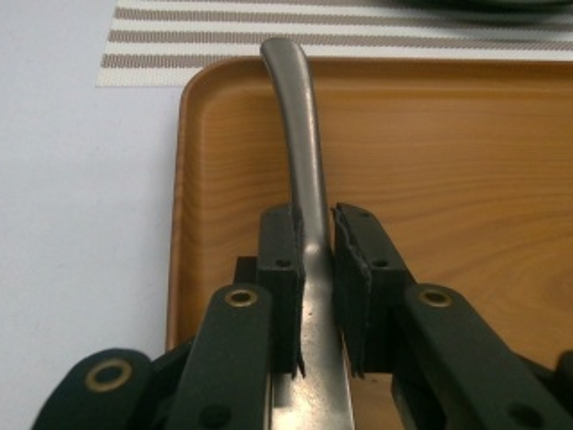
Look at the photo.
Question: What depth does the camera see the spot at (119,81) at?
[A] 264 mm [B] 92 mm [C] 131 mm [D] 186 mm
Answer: [D] 186 mm

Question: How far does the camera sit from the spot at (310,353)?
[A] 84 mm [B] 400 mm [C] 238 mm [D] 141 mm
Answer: [A] 84 mm

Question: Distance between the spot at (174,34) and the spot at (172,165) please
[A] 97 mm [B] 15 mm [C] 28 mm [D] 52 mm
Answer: [A] 97 mm

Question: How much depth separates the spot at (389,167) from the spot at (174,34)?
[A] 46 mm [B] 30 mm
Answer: [A] 46 mm

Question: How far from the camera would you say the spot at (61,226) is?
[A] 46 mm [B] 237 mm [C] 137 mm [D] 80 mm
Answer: [C] 137 mm

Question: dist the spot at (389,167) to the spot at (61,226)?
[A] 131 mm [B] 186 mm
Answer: [A] 131 mm

